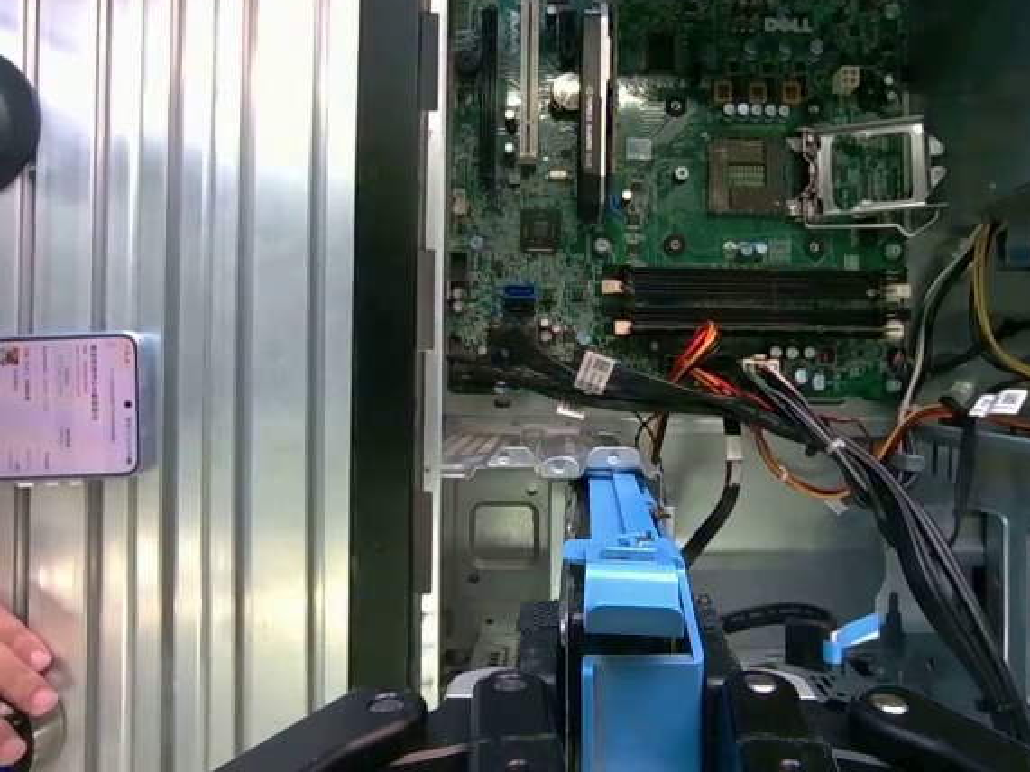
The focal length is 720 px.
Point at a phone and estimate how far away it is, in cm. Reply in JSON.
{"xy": [64, 406], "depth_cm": 37.5}
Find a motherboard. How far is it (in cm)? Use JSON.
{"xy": [722, 143], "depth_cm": 38.1}
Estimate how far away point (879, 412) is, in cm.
38.7
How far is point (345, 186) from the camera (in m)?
0.39
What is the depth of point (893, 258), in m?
0.38
